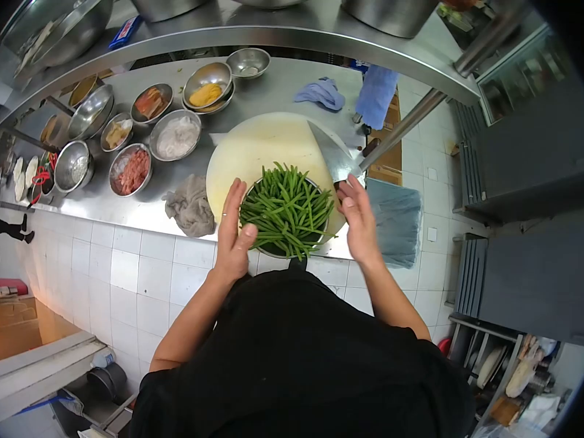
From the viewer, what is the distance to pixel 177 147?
1.848 feet

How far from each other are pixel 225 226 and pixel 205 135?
428 millimetres

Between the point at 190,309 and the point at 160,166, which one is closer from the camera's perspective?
the point at 190,309

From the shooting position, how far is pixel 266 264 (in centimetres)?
137.5

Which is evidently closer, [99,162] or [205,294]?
[205,294]

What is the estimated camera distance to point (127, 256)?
1.237 m

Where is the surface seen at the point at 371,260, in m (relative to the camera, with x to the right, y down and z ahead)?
(0.136, 0.069, 0.363)

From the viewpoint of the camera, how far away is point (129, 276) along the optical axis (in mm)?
1219

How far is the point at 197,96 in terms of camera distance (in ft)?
1.851

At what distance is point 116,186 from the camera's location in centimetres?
52.9

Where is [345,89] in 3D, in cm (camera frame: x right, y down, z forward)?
(19.1, -44.5, 66.3)

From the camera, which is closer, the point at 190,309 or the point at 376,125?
the point at 190,309

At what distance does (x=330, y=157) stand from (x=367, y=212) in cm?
21.0

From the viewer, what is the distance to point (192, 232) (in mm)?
565

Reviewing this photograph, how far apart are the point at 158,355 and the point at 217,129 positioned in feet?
2.090

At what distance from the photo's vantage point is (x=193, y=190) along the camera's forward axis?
59.1 cm

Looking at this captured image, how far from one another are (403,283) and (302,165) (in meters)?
1.304

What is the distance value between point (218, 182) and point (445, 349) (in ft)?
6.101

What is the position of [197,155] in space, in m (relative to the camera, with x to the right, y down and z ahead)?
(-0.288, -0.200, 0.629)

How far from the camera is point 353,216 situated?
36.0 cm

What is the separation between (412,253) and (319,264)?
2.334 feet
